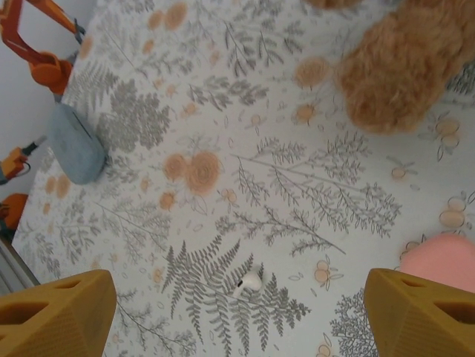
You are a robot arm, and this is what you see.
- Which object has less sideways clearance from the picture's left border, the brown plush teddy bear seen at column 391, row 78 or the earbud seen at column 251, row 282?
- the earbud
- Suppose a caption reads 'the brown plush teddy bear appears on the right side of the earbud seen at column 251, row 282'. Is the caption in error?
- no
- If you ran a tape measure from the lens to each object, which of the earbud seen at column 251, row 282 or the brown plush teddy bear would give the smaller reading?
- the brown plush teddy bear
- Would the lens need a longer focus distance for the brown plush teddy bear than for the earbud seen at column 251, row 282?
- no
